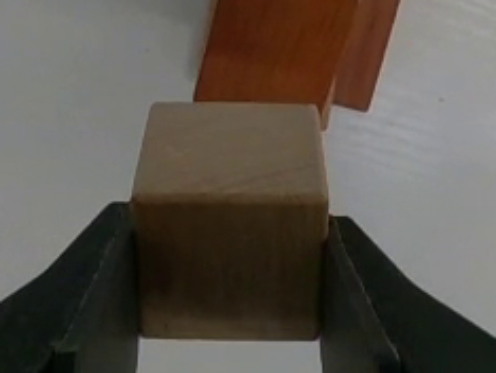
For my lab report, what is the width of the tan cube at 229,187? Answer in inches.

1.2in, roughly.

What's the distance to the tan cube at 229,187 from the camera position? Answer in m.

Somewhere near 0.127m.

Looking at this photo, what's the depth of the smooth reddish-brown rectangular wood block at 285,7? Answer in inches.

Roughly 7.3in.

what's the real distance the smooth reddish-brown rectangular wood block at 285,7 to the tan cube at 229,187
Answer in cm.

The distance is about 6.8cm.

